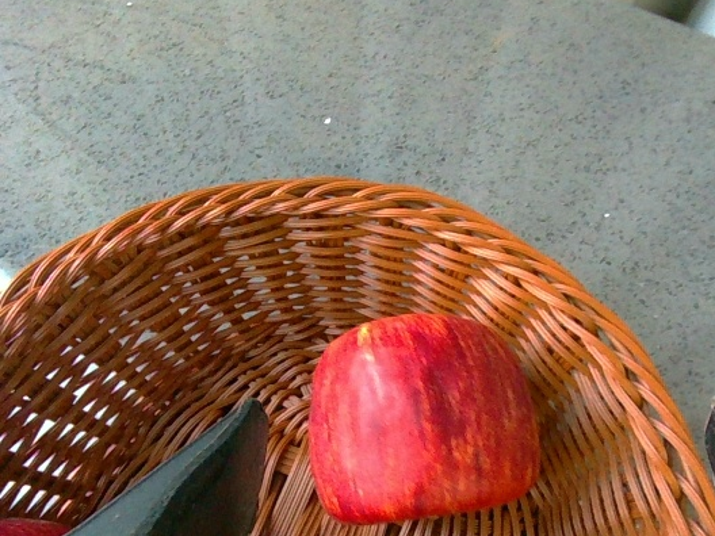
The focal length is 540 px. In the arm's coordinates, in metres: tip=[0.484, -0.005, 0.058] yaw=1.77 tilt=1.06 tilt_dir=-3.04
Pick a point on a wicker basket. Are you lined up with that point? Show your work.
Wicker basket: pixel (203, 303)
Where the gripper would land if lowered vertically: (439, 466)
Offset right in the image ≈ -0.078 m
Offset up in the image ≈ 0.066 m
Image right, in the arm's axes = (cos(yaw), sin(yaw)) = (cos(1.77), sin(1.77)) = (-0.198, 0.980)
Image up, in the arm's axes = (-sin(yaw), cos(yaw)) = (-0.980, -0.198)
Move = offset right · image right + offset up · image up = -0.078 · (-0.198, 0.980) + 0.066 · (-0.980, -0.198) = (-0.049, -0.090) m
Target = tip + move = (0.484, -0.005) + (-0.049, -0.090) = (0.435, -0.095) m
Distance to move = √((-0.049)² + (-0.090)²) = 0.102 m
Lined up (within 0.02 m)? 0.102 ≥ 0.02, so no
